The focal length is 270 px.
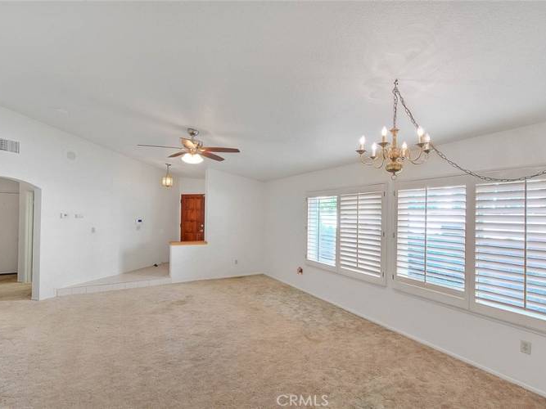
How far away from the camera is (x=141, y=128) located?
433cm

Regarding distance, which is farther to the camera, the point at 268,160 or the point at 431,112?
the point at 268,160

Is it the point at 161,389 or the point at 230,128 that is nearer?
the point at 161,389

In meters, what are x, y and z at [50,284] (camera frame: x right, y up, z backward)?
(-4.01, -1.44, -5.17)

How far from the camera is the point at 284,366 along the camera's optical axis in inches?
110

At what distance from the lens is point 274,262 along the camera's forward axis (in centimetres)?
680

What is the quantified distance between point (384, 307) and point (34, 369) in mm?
4056

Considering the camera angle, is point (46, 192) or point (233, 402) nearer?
point (233, 402)

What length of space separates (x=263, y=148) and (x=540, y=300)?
3760 mm

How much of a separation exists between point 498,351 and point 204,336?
329 centimetres

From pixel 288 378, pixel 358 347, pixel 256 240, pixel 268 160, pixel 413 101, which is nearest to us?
pixel 413 101

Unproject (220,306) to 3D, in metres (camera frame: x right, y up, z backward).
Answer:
(-0.88, -1.75, -4.71)

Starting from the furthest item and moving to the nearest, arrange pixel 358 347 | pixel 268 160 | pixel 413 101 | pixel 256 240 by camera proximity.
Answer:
pixel 256 240 > pixel 268 160 > pixel 358 347 > pixel 413 101

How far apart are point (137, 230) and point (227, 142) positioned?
4.32 m

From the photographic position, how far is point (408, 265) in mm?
3408

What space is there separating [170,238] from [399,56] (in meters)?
8.11

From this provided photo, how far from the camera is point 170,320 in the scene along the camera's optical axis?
162 inches

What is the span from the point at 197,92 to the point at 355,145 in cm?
206

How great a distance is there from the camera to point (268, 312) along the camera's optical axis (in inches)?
172

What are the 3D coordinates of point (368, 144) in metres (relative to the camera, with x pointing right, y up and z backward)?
(1.23, 0.77, -3.37)

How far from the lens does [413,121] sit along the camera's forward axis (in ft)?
8.05

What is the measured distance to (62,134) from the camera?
5.41 metres

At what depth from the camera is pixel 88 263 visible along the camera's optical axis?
5.95m
